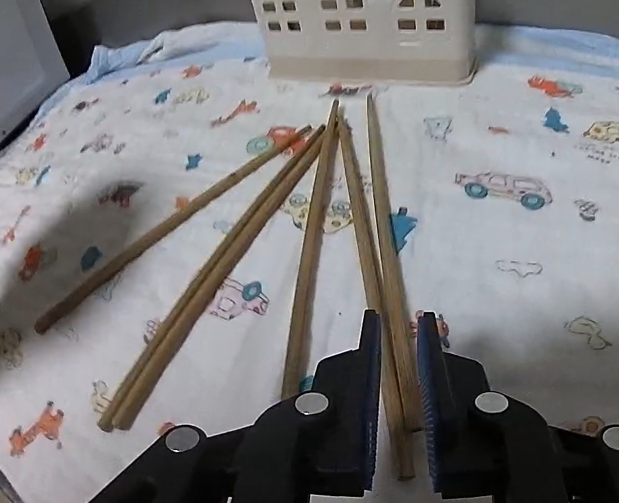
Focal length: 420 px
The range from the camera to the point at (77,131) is 42.6 cm.
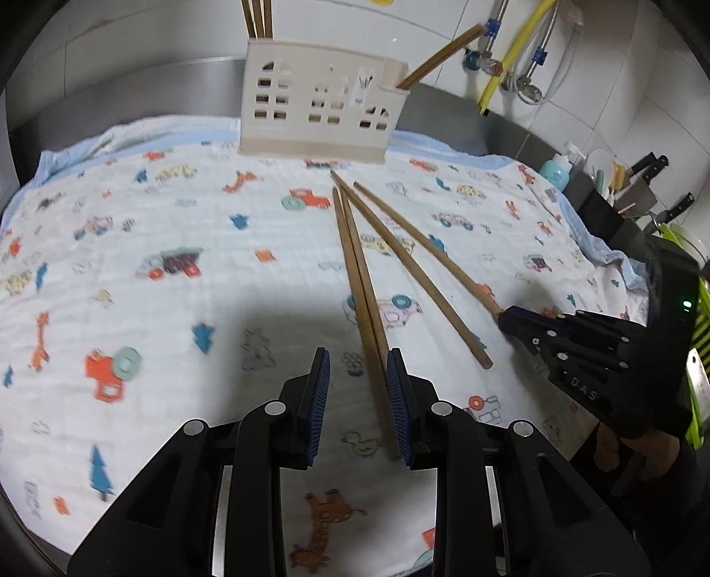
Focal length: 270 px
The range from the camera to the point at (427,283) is 20.8 cm.
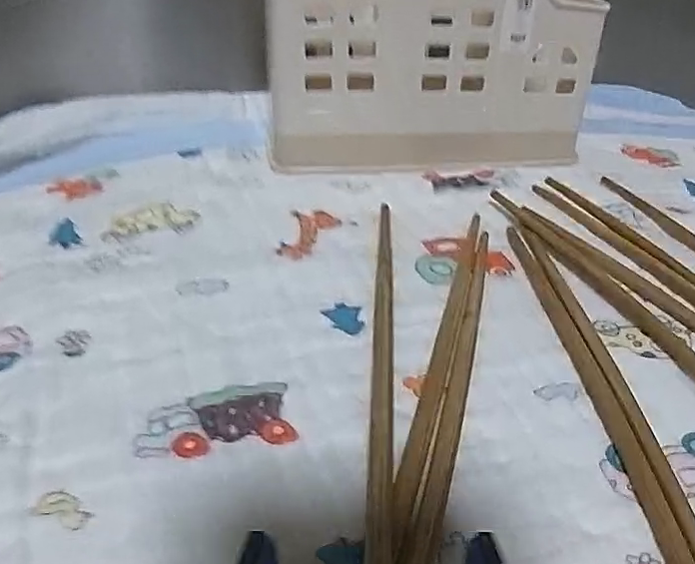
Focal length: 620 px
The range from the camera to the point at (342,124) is 33.2 cm.
